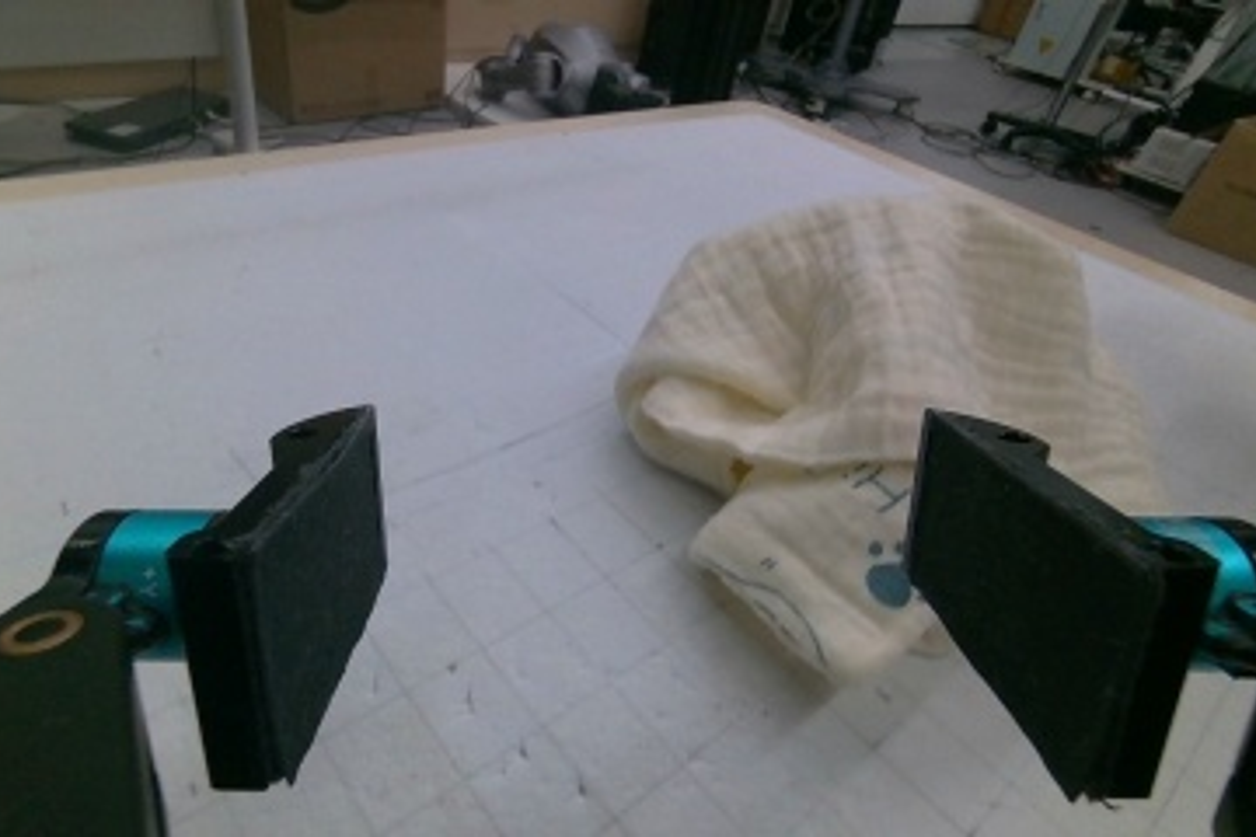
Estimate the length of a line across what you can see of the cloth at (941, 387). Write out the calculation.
Actual span ≈ 11.7 cm
Endpoints: (723, 497), (1085, 316)
Apparent span = √((1085 − 723)² + (497 − 316)²) = 405 px
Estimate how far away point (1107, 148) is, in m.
2.985
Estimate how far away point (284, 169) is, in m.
0.379
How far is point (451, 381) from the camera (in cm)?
25.8
